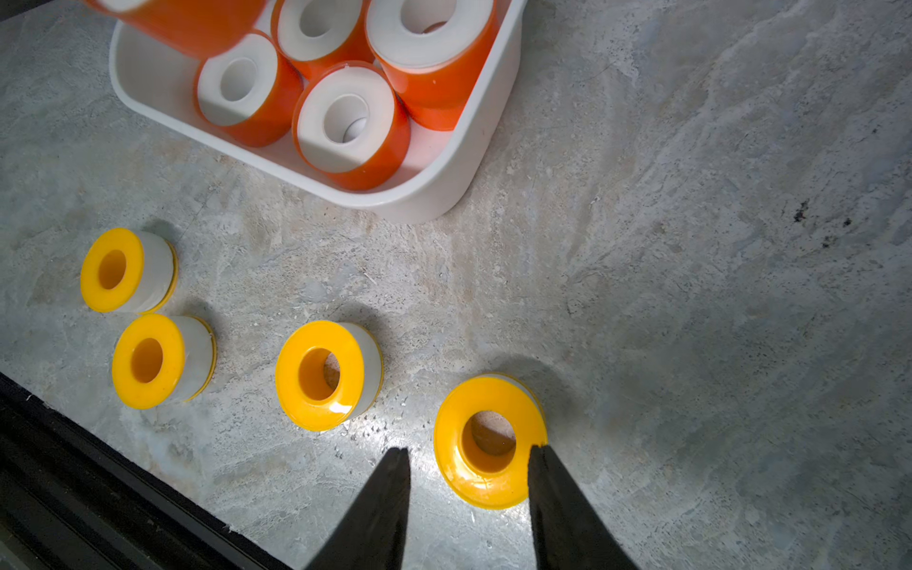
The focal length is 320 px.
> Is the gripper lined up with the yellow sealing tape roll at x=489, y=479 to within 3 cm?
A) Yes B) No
B
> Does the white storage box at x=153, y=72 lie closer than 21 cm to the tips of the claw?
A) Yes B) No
B
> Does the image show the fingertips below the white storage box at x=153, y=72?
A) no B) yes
B
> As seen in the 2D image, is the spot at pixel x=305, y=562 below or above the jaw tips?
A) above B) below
B
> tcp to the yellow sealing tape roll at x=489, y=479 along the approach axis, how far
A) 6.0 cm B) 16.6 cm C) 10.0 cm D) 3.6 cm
D
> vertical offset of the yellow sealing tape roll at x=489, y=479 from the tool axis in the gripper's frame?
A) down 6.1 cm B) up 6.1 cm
A
